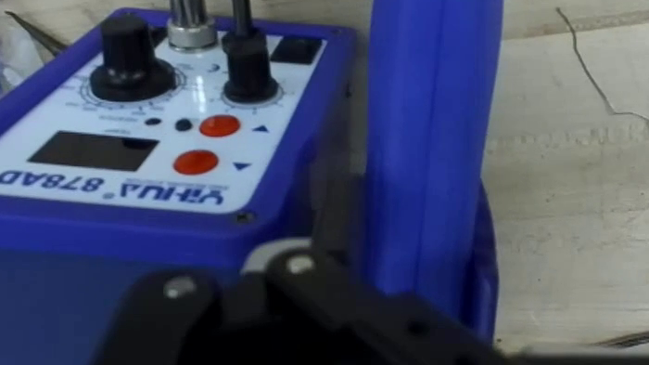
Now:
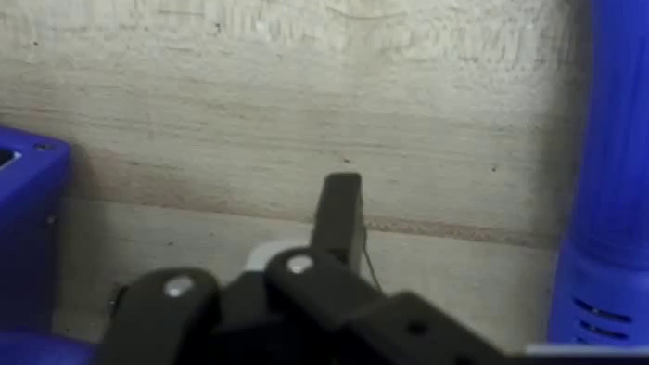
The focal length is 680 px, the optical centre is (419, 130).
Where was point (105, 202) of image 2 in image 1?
[361, 58]
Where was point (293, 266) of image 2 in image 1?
on the gripper
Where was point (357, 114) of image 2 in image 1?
out of view
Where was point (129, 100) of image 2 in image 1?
out of view
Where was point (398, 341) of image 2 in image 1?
on the gripper
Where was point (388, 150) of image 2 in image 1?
out of view
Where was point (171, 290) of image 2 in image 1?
on the gripper
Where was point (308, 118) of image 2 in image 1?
out of view
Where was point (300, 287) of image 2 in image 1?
on the gripper
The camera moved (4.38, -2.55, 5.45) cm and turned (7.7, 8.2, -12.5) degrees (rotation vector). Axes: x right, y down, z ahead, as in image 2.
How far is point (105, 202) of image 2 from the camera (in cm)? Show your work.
In image 1: (361, 58)
Lens distortion: small
Without the rotation = (361, 58) rotated by (-7.7, -8.2, 12.5) degrees = (270, 127)
Parallax in x = 270 - 105 = 165 px
Pixels from centre = 270 - 419 = -149 px
Depth = (focal length · move right - pixels from centre · move ahead) / parallax = (680 · 4.38 - (-149) · 5.45) / 165 = (2978.4 - (-812.05)) / 165 = 3790.45 / 165 = 23.0 cm
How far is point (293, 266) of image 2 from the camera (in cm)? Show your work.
In image 1: it moves with the camera, so can't triangulate
Estimated depth ≈ 11.4 cm
